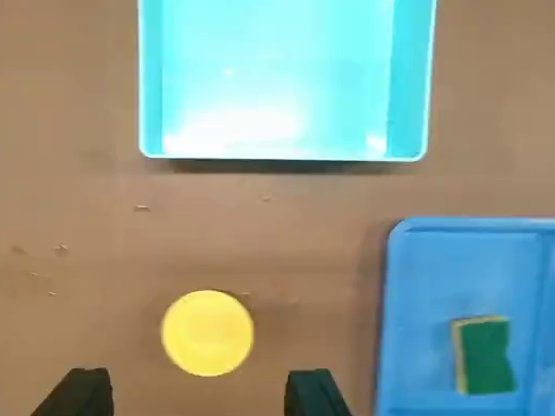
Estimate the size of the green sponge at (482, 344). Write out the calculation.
Real size ≈ 10.6 cm
Opposite edges: (480, 318), (487, 394)
Size in pixels = √((487 − 480)² + (394 − 318)²) = 76 px
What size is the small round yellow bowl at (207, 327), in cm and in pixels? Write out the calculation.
Real size ≈ 12.2 cm
Opposite edges: (162, 333), (253, 333)
Size in pixels = 253 − 162 = 91 px
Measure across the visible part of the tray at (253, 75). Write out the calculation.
Real size ≈ 32.8 cm
Opposite edges: (139, 76), (429, 76)
Size in pixels = 429 − 139 = 290 px
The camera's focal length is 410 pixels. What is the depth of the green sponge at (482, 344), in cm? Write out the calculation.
Distance = focal length × real size / size in pixels = 410 × 10.6 / 76 = 57.2 cm
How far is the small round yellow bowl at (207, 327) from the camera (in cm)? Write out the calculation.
Distance = focal length × real size / size in pixels = 410 × 12.2 / 91 = 55.0 cm
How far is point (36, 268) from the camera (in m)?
0.58
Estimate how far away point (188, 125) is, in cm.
55.4
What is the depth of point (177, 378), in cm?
60.4
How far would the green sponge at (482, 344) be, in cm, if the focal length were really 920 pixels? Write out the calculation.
Distance = focal length × real size / size in pixels = 920 × 10.6 / 76 = 128.3 cm
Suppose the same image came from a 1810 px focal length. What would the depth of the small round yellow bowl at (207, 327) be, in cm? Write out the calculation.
Distance = focal length × real size / size in pixels = 1810 × 12.2 / 91 = 242.7 cm
